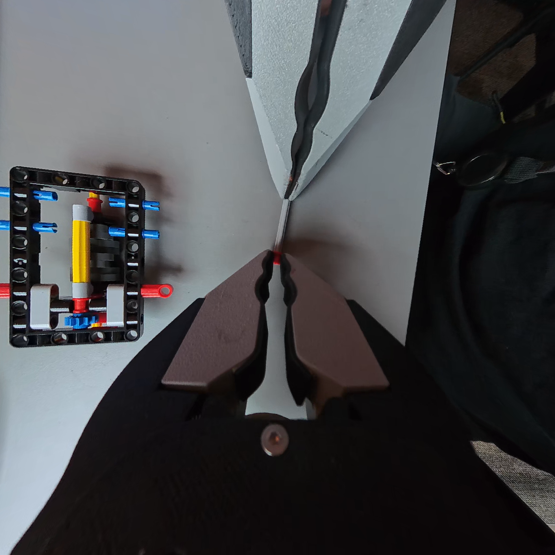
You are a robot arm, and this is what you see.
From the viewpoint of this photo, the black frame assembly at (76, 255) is 4.7 in away.
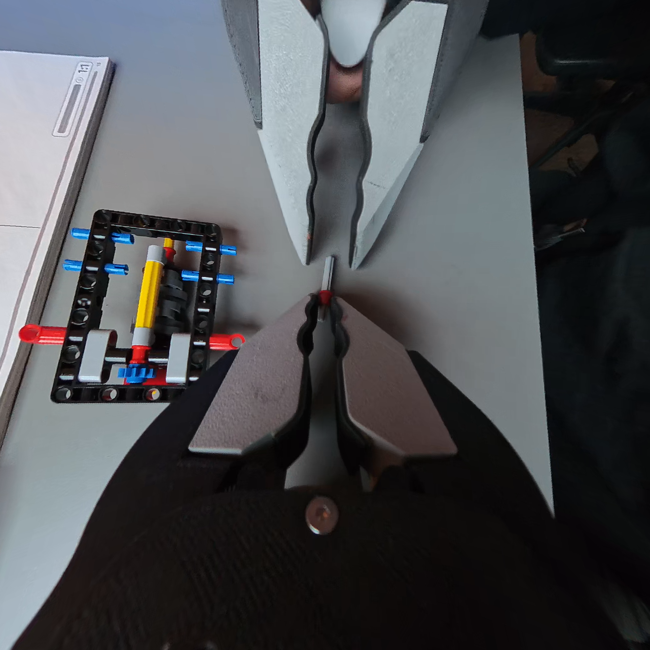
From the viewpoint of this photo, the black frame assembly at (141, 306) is 4.8 in away.
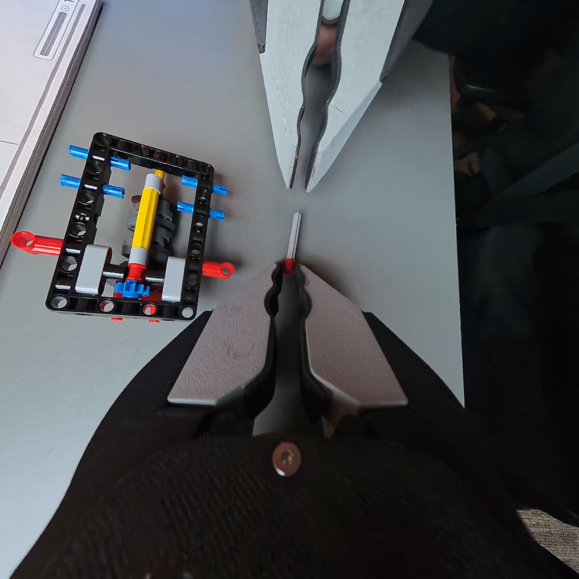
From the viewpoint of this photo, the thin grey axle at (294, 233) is 6.2 in away.
